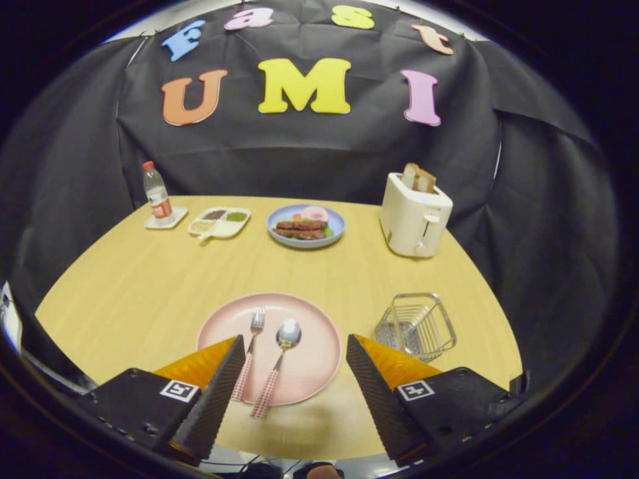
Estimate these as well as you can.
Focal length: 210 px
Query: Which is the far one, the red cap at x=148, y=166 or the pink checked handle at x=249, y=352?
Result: the red cap
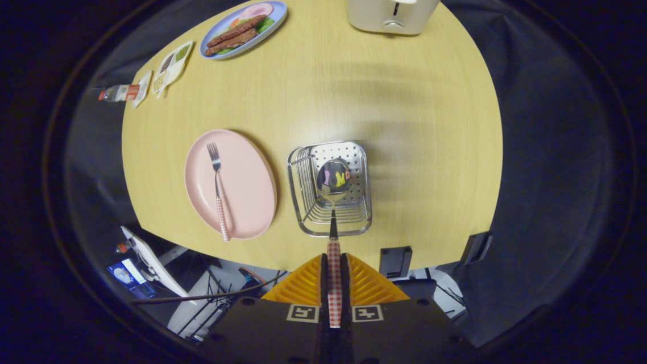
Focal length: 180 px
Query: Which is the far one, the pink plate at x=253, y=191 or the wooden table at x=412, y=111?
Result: the pink plate
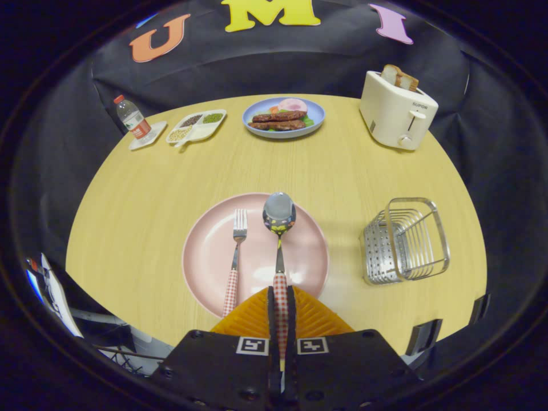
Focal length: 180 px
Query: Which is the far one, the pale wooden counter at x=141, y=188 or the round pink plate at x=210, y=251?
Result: the pale wooden counter
